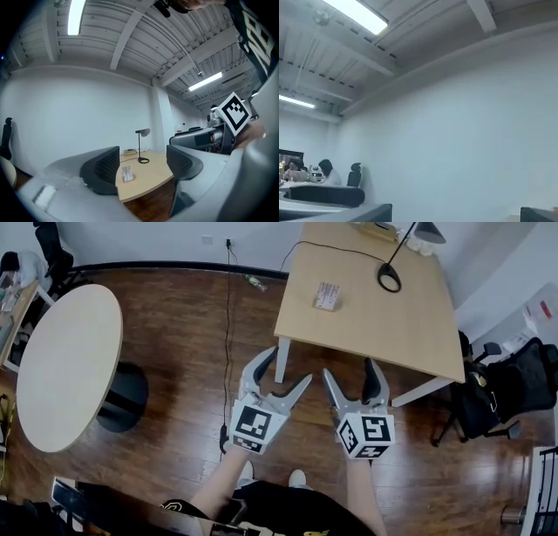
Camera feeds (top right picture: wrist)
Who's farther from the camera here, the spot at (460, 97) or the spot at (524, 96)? the spot at (460, 97)
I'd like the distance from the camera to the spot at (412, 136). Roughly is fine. 2.1 m
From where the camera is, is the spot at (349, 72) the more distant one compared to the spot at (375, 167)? yes
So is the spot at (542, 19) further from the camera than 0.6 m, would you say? yes
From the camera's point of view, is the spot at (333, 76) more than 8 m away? no
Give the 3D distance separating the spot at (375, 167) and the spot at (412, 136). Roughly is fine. 1.1 m
